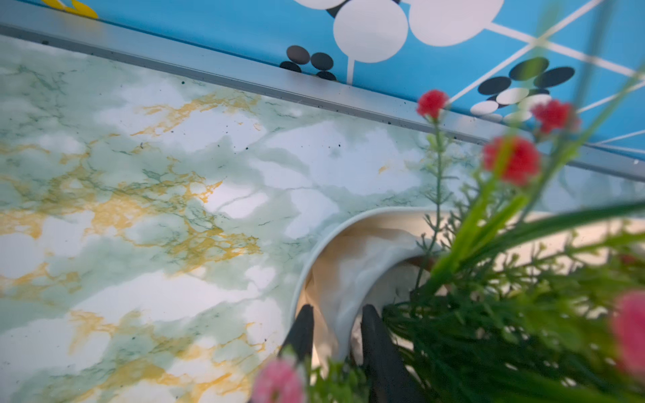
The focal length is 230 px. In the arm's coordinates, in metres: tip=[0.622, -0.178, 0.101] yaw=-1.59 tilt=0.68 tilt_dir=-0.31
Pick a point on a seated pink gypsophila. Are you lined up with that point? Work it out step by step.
Seated pink gypsophila: pixel (278, 385)
Spot straight below the gripper: (310, 281)
Error right in the image ~ -0.022 m
Error up in the image ~ -0.002 m
Image right, in the arm's axes = (cos(yaw), sin(yaw)) = (cos(-1.59), sin(-1.59)) = (-0.019, -1.000)
Image up, in the arm's axes = (-sin(yaw), cos(yaw)) = (1.000, -0.019)
Move = error right * image right + error up * image up = -0.022 * (-0.019, -1.000) + (-0.002) * (1.000, -0.019) = (-0.002, 0.022) m
Target = tip + move = (0.622, -0.178) + (-0.002, 0.022) = (0.620, -0.156) m
Length of the move = sqrt((-0.002)**2 + 0.022**2) = 0.022 m
Lined up (within 0.02 m)? 0.022 >= 0.02, so no
